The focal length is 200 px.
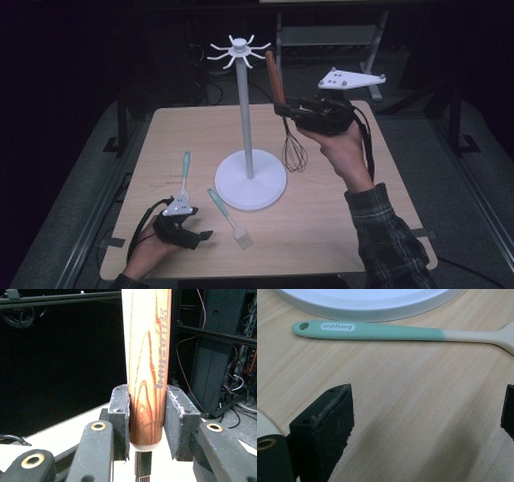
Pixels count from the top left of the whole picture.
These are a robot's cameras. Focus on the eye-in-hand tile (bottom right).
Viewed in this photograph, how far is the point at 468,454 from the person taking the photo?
10.9 cm

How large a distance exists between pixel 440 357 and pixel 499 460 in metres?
0.075

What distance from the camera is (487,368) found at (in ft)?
0.430

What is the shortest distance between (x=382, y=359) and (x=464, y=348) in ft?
0.196

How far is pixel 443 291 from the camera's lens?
0.150 metres

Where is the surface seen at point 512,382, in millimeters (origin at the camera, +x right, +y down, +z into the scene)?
(86, -2, 125)

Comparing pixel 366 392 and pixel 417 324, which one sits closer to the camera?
pixel 366 392

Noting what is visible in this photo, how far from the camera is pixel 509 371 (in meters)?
0.128

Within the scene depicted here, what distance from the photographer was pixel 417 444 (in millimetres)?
115

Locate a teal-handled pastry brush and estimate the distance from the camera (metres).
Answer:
(431, 336), 0.139 metres

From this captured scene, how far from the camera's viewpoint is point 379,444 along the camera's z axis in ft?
0.382

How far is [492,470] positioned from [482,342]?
8.7 centimetres

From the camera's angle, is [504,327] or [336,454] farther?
[504,327]

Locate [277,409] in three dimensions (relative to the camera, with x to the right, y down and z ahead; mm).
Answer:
(-66, 15, 131)

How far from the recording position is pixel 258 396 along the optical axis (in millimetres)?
136

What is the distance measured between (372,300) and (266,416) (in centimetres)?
10.6

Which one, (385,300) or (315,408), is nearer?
(315,408)

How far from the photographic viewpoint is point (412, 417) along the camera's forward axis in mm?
122
